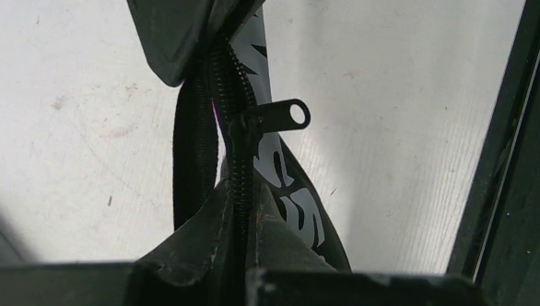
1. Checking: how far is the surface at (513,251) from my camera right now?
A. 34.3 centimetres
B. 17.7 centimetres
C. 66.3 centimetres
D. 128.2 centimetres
A
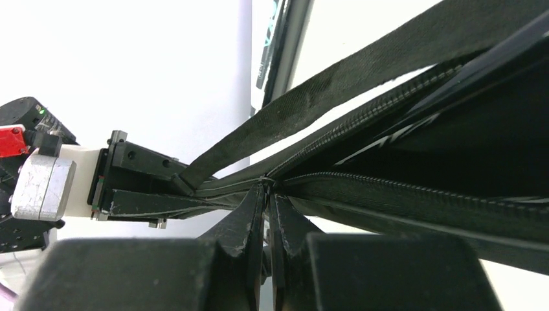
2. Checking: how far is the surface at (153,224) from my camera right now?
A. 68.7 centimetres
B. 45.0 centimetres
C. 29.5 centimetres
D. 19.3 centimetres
C
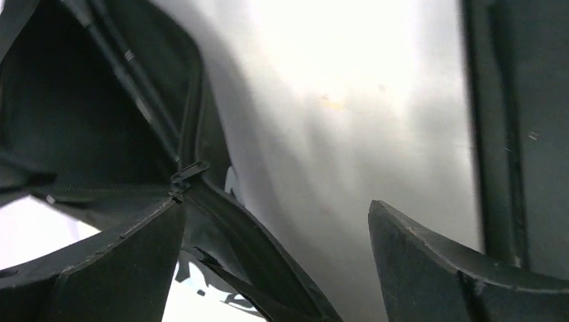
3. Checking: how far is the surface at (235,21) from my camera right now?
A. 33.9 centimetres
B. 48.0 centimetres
A
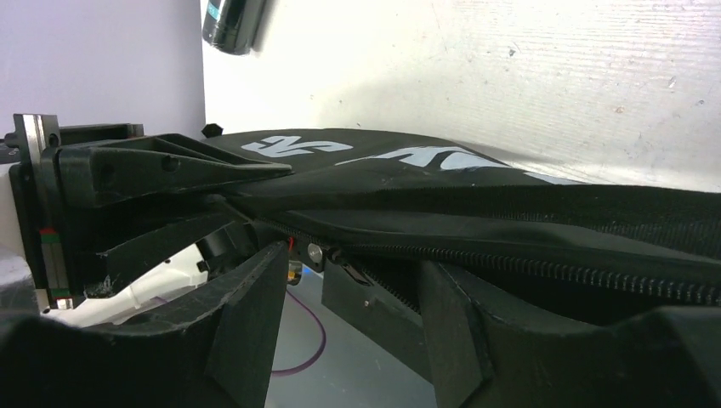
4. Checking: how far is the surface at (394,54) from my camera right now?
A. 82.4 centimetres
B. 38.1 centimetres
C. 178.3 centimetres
B
